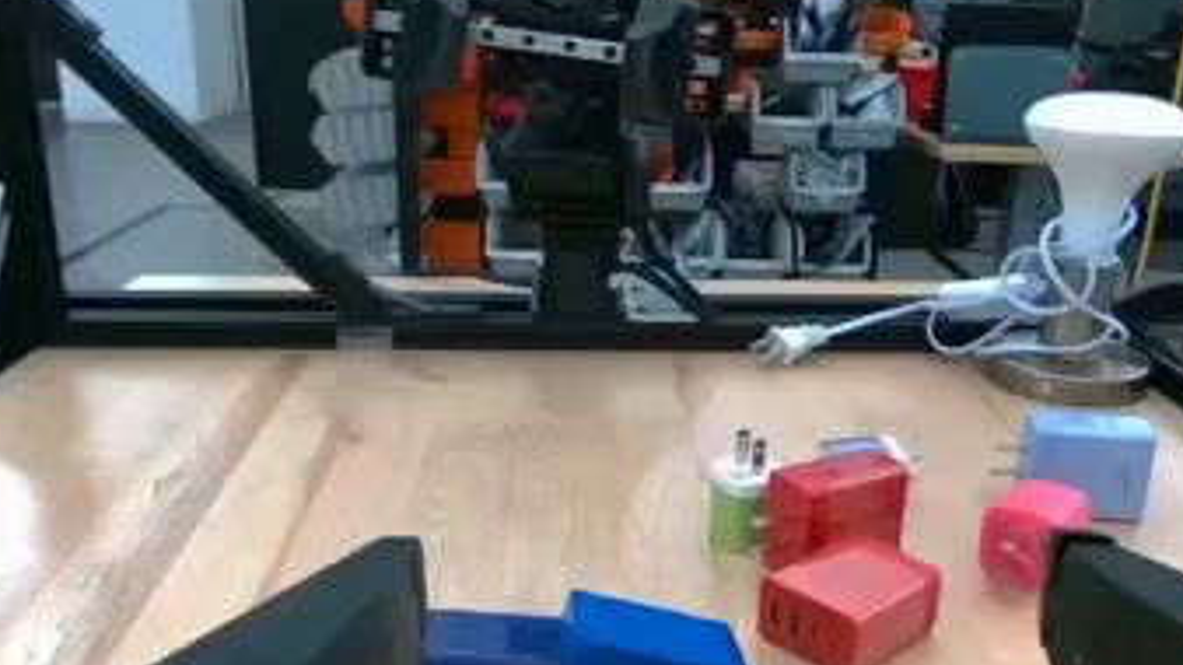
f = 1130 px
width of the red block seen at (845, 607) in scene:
6.0 centimeters.
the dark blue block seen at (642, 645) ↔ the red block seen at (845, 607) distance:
7.8 centimeters.
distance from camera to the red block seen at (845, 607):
40.7 centimeters.
